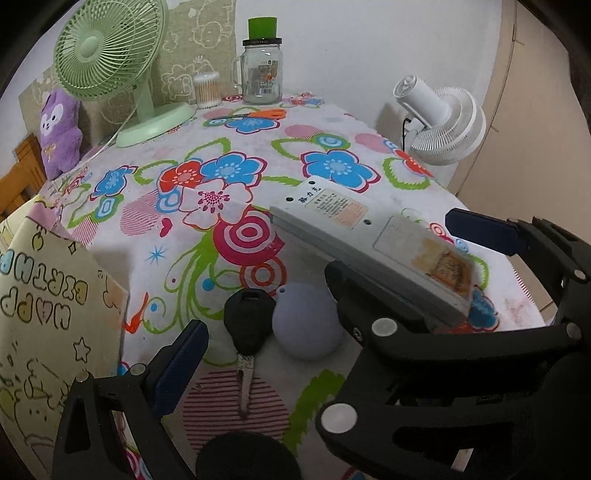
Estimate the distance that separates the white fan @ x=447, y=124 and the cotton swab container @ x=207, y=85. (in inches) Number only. 23.6
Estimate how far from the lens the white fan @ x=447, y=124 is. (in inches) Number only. 17.2
